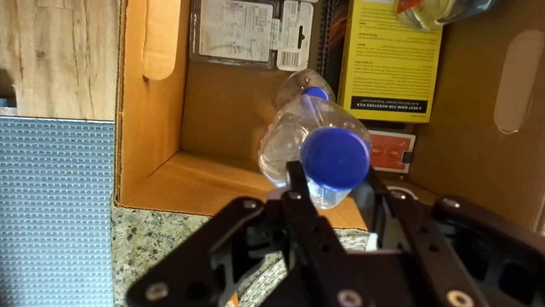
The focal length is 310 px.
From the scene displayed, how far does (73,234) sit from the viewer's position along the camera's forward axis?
4.603ft

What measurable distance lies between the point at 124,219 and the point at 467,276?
418mm

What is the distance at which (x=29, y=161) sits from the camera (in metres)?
1.32

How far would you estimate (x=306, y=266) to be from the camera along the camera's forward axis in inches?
3.35

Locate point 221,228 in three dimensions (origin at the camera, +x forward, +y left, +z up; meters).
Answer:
(0.106, 0.018, -0.025)

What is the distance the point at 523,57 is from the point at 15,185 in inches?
67.43

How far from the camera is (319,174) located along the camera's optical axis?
15.7cm

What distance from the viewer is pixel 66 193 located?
53.66 inches

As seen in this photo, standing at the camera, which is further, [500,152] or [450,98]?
[450,98]

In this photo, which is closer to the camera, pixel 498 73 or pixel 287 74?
pixel 498 73

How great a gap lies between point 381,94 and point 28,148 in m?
1.46

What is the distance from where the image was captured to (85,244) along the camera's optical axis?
1.42m

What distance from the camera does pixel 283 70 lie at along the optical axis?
1.588 ft

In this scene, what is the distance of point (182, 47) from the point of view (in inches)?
16.71

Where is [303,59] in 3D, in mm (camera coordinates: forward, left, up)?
(470, -44, 142)

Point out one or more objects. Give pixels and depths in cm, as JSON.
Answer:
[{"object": "red card box", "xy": [391, 152], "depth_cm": 51.9}, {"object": "blister pack", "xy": [236, 32], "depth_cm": 45.8}, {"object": "yellow book", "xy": [390, 76], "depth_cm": 47.3}]

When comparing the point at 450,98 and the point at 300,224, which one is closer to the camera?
the point at 300,224

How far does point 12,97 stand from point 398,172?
58.88 inches
